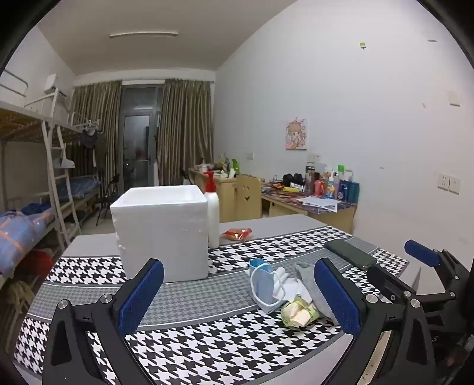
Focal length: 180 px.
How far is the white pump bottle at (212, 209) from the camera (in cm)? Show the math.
True size: about 19.8 cm
Opposite edges: (209, 171), (215, 247)
Apparent size = sqrt((215 - 209)^2 + (247 - 171)^2) = 76 px
Depth = focal length * true size / apparent size = 180 * 19.8 / 76 = 46.9 cm
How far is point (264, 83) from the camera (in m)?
1.952
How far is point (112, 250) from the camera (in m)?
0.398
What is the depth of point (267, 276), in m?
0.232
